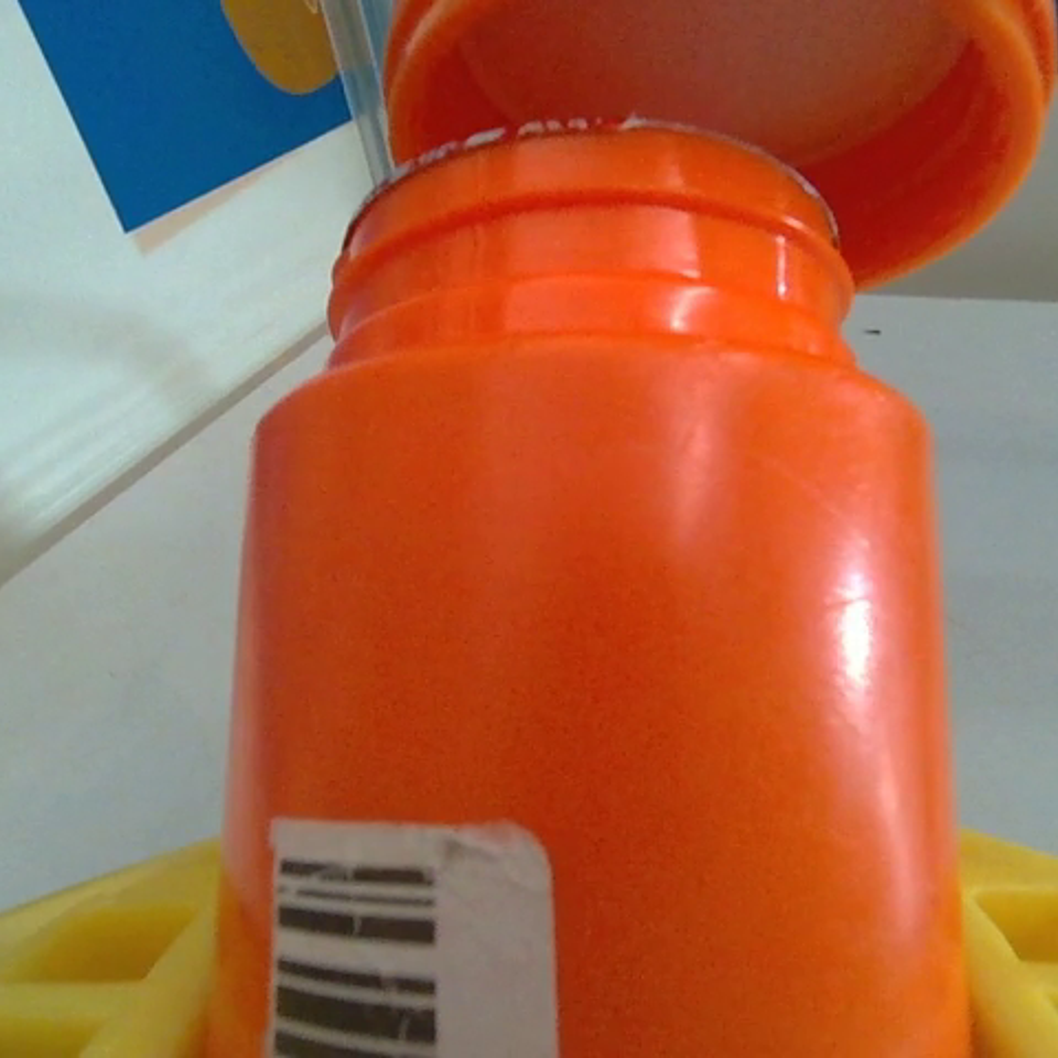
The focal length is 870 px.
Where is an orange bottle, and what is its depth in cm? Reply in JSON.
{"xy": [589, 770], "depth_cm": 5.0}
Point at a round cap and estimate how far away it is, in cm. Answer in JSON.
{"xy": [904, 175], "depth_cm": 7.9}
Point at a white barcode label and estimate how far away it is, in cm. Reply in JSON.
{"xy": [413, 931], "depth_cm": 5.0}
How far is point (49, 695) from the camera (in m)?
0.401
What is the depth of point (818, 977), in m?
0.050
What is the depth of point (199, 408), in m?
0.619
